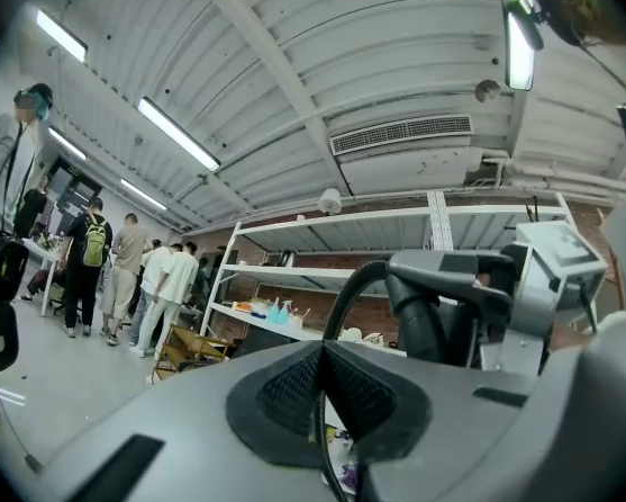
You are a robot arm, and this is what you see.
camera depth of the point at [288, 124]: 142 centimeters
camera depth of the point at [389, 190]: 181 centimeters
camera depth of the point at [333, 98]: 131 centimeters
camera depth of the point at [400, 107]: 120 centimeters
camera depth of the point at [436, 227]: 87 centimeters
